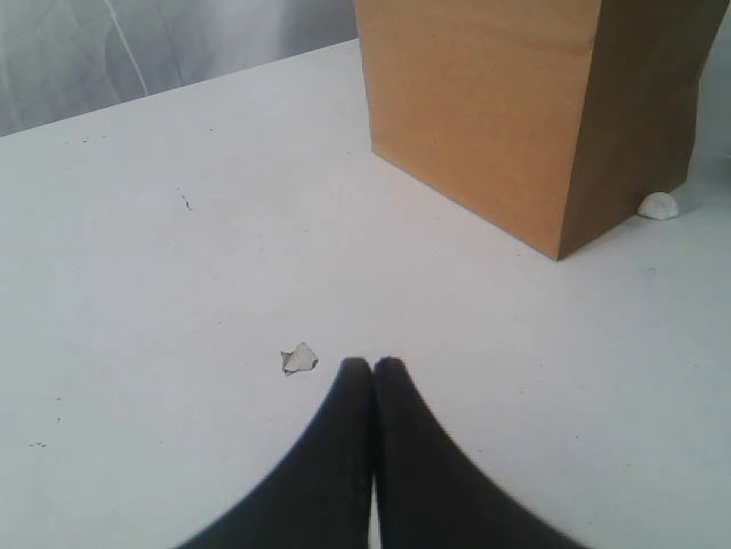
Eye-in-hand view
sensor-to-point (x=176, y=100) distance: 0.662 m
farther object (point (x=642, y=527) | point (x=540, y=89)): Point (x=540, y=89)
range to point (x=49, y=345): 0.359 m
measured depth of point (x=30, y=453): 0.295 m
